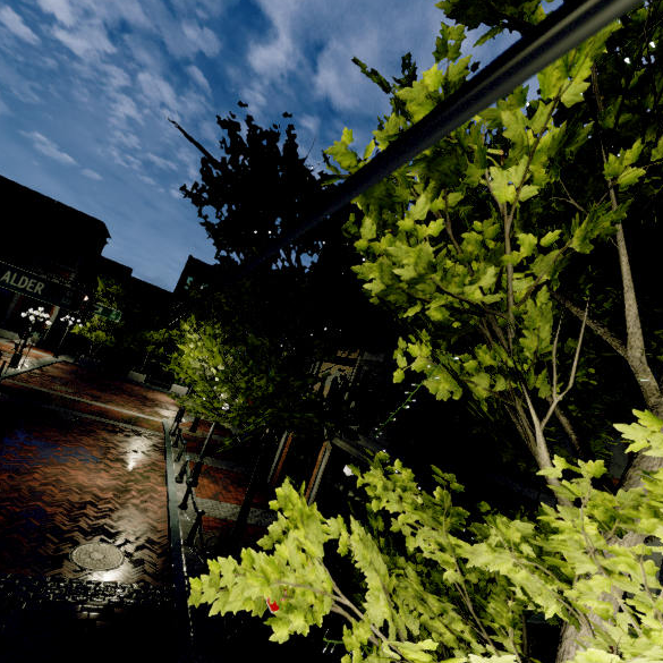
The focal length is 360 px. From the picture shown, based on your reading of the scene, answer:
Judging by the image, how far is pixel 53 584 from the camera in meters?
6.34

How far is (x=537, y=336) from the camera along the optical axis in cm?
242

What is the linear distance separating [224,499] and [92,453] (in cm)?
494

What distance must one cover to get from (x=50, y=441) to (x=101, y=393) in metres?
10.9

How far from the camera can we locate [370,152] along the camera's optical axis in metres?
1.79

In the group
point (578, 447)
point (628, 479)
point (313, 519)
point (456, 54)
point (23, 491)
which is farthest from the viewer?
point (23, 491)

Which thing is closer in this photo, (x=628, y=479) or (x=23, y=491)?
(x=628, y=479)

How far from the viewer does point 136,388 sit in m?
28.7

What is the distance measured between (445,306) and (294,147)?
712 cm

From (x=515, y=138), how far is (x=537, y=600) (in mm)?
2234

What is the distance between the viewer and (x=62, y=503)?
353 inches

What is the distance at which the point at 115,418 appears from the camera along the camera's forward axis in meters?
18.0

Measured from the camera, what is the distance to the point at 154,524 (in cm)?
952

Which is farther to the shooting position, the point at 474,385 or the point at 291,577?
the point at 474,385

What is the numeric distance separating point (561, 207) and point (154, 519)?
11.3 meters

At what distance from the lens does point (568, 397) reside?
12.6ft

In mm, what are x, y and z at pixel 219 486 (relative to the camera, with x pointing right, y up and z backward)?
(-4197, -5822, -13514)

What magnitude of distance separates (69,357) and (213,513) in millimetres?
27681

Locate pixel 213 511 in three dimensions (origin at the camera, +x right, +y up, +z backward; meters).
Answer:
(-3.65, -5.59, -11.17)

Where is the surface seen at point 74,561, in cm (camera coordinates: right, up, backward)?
(-506, -453, -708)

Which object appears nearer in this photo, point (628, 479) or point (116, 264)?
point (628, 479)

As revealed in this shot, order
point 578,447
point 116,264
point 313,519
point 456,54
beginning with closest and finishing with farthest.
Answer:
point 456,54
point 313,519
point 578,447
point 116,264

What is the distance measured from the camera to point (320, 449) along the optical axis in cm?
1400
